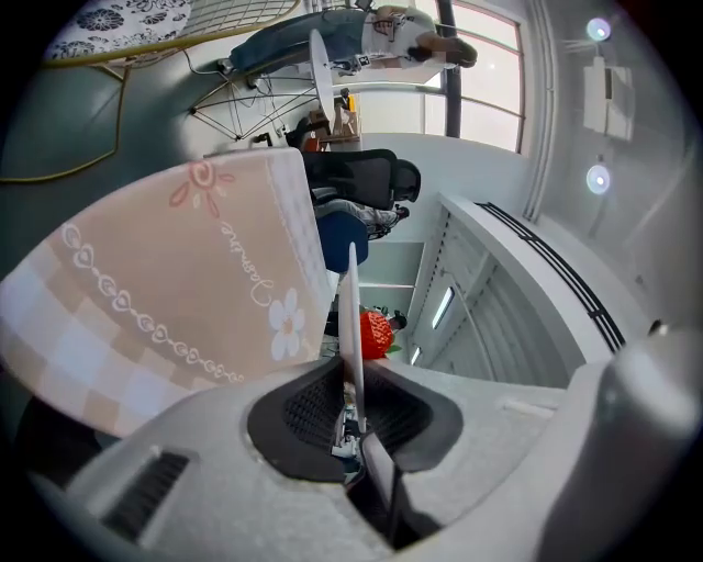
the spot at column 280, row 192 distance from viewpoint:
33.3 cm
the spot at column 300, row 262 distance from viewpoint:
45.4 cm
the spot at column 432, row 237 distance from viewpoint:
384.0 cm
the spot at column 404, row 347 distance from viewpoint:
489.6 cm
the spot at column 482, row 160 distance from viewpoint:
246.3 cm
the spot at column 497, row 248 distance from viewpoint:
158.3 cm
